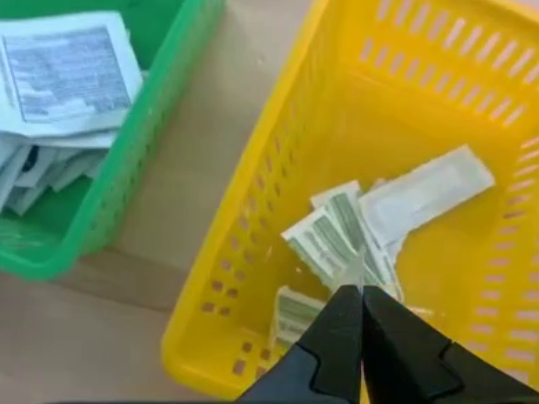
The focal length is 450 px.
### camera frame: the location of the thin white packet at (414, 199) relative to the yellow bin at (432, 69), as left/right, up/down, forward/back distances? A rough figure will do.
left: 7 millimetres / down: 54 millimetres / forward: 4 millimetres

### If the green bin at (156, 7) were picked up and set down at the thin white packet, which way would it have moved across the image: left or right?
right

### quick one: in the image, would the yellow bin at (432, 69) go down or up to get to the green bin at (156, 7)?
up

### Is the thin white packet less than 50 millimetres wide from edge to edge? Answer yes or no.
yes

